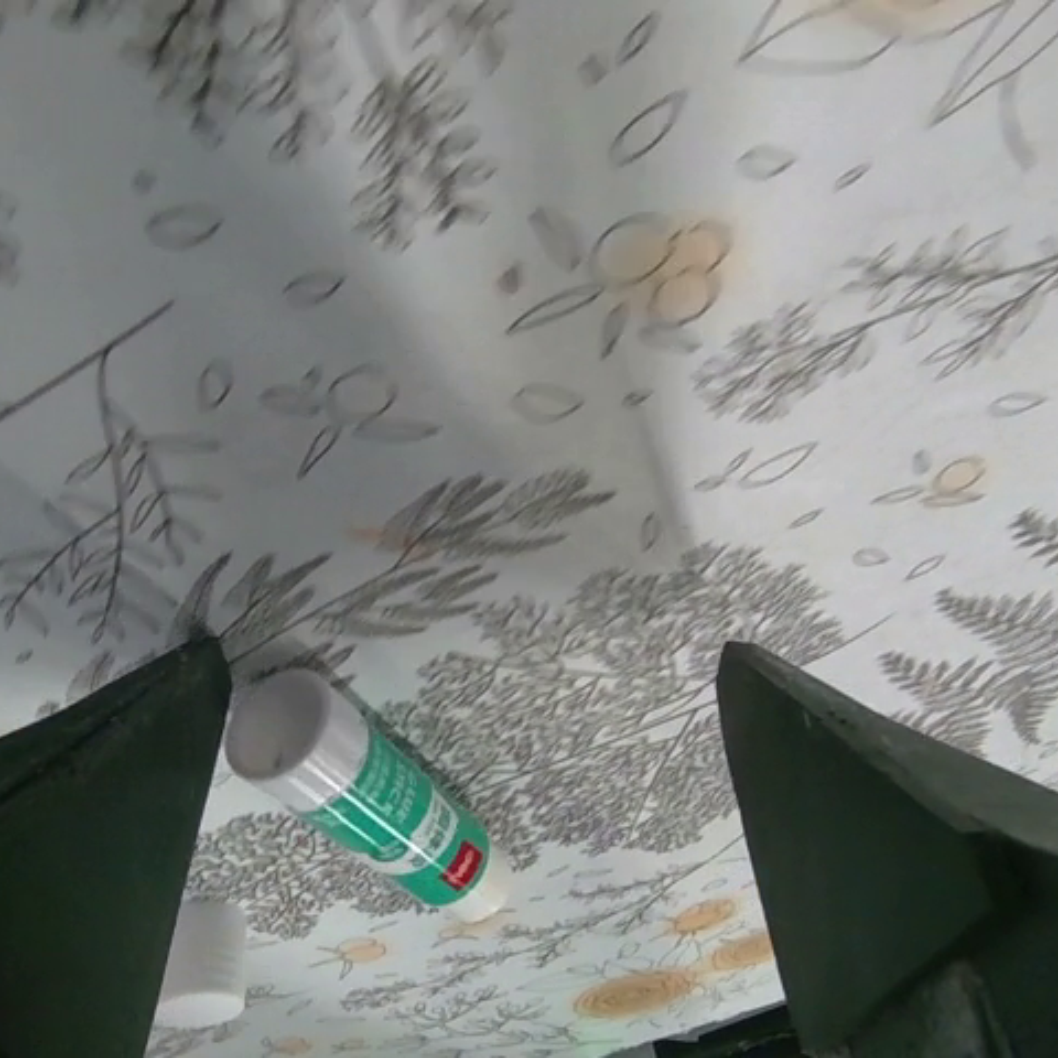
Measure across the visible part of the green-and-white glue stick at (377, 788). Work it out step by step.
Physical span ~ 1.8 cm
Edge pixels: (340, 843), (402, 754)
Apparent span = sqrt((402 - 340)**2 + (843 - 754)**2) = 108 px
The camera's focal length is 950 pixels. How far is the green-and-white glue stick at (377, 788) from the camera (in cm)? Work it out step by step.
Distance from the camera = focal length * physical span / apparent span = 950 * 1.8 / 108 = 15.8 cm
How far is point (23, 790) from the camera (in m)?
0.085
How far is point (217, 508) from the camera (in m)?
0.128
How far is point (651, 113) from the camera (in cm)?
9.9
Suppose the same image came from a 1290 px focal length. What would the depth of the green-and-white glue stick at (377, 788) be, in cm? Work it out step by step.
Distance from the camera = focal length * physical span / apparent span = 1290 * 1.8 / 108 = 21.5 cm
